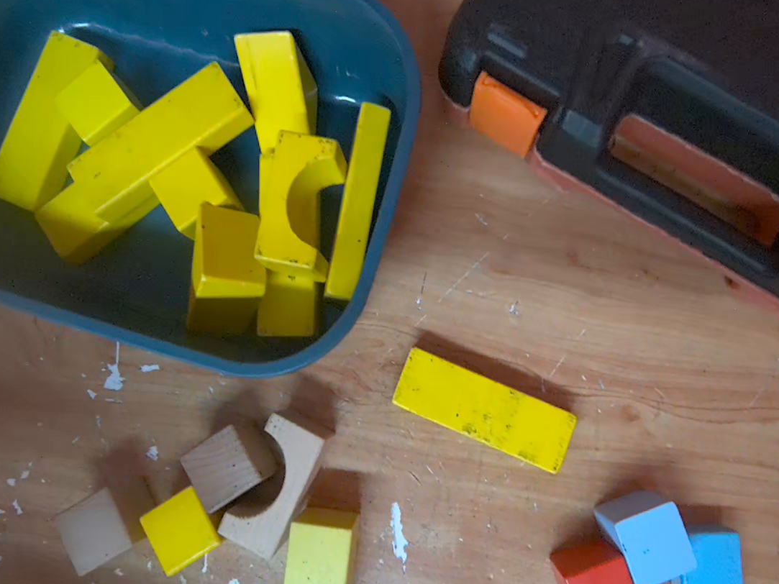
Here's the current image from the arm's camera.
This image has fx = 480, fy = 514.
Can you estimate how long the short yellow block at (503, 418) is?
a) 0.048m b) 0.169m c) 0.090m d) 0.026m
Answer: c
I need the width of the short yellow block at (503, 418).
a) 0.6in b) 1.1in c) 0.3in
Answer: b
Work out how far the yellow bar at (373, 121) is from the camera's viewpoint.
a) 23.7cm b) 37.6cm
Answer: a
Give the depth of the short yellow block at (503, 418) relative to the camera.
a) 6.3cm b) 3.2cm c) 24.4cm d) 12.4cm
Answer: c
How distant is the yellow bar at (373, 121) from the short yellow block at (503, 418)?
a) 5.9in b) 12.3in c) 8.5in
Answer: a
